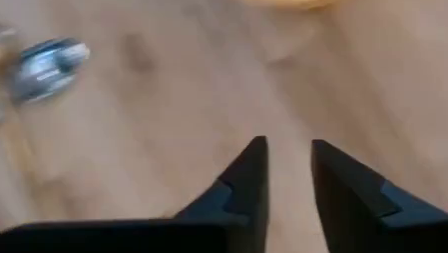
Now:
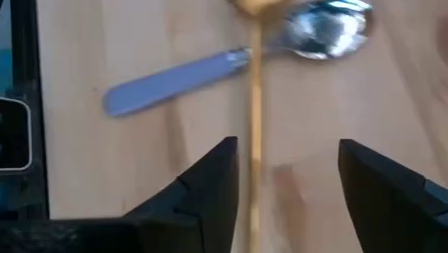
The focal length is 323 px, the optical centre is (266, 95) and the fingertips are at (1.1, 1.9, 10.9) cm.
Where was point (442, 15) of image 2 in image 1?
[122, 35]
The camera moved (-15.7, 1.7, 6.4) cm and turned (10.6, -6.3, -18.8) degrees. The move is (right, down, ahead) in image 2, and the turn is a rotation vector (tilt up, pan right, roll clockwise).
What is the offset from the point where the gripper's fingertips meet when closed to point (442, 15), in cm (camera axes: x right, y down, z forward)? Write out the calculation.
In image 1: (122, 35)
Lens distortion: small
Without the rotation = (122, 35) rotated by (-10.6, 6.3, 18.8) degrees = (181, 61)
Parallax in x = 181 − 442 = -261 px
Pixels from centre = 181 − 266 = -85 px
Depth = (focal length × move right − pixels from centre × move ahead) / parallax = (323 × (-15.7) − (-85) × 6.4) / (-261) = (-5071.1 − (-544)) / (-261) = -4527.1 / (-261) = 17.3 cm
Right of the camera = (x − centre x) × depth / focal length = (442 − 266) × 17.3 / 323 = 9.4 cm
Down from the camera = (y − centre y) × depth / focal length = (15 − 95) × 17.3 / 323 = -4.3 cm
From the fingertips = (right, down, depth) − fingertips = (9.4, -4.3, 17.3) − (1.1, 1.9, 10.9) = (8.3, -6.2, 6.4) cm
Between the fingers? no
